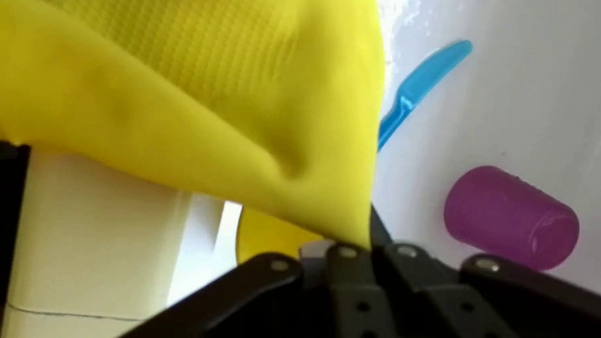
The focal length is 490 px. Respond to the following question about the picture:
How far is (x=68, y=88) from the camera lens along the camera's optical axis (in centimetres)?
13.0

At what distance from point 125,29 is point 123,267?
0.08 meters

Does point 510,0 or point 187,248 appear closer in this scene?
point 187,248

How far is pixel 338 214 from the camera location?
0.464 feet

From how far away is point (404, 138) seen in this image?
0.42 m

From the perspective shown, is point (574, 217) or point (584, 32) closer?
point (574, 217)

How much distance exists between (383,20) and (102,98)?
293mm

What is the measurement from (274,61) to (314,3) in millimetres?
22

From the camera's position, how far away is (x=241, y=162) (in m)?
0.14

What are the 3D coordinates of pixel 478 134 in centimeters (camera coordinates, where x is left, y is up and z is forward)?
(-15.5, 3.0, 44.6)

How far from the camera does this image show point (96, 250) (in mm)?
162

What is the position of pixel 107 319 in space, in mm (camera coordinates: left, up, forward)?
(70, -55, 170)

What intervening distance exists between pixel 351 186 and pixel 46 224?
0.327 ft

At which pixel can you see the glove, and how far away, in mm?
(214, 72), 146 mm

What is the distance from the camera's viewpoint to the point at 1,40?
124 millimetres

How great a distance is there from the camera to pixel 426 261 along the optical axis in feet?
0.42

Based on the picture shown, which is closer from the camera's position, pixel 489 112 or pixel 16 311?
pixel 16 311

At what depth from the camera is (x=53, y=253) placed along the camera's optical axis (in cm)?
15.7
